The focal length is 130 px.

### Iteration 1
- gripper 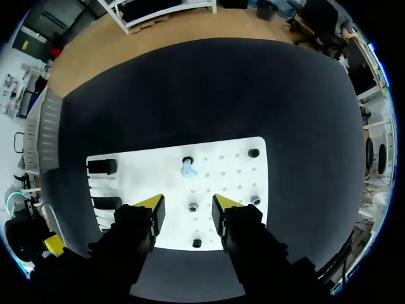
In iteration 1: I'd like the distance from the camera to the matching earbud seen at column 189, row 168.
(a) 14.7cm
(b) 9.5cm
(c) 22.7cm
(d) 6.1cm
a

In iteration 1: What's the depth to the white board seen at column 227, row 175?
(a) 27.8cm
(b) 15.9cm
b


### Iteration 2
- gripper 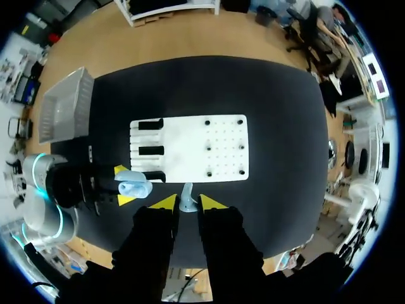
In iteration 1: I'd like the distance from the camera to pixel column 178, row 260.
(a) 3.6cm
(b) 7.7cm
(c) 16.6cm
c


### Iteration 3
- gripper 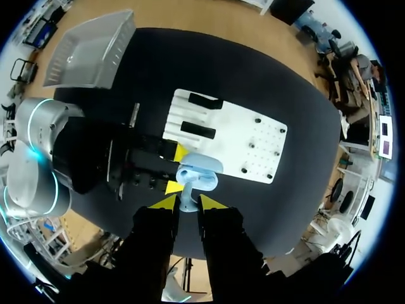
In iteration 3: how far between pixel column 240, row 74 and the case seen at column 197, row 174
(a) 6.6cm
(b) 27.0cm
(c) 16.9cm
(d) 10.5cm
b

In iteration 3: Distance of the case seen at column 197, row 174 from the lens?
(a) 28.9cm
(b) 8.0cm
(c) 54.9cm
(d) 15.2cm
d

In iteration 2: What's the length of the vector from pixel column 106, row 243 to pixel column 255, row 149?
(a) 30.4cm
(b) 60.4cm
b

